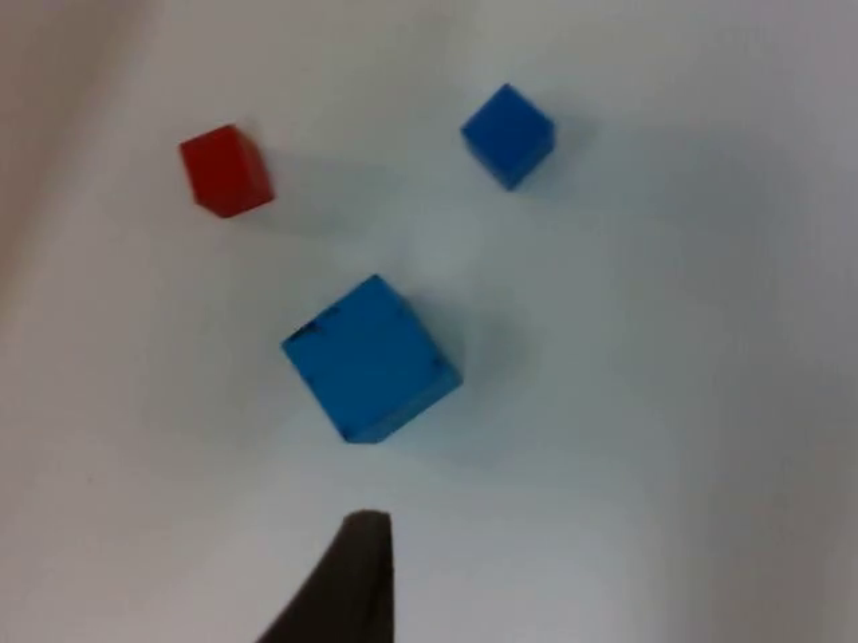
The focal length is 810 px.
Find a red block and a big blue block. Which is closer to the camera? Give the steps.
Red block: pixel (231, 184), depth ≈ 36.3 cm
Big blue block: pixel (368, 358), depth ≈ 31.9 cm
Depths: 31.9 < 36.3
Closer to the camera: big blue block
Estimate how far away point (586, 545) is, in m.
0.34
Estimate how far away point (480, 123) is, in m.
0.34
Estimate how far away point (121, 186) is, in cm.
40.5
